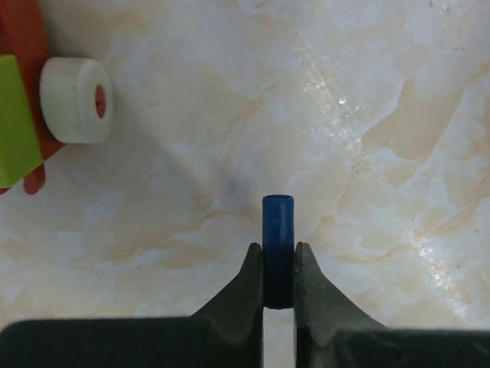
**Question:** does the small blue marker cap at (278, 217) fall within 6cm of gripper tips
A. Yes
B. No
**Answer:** A

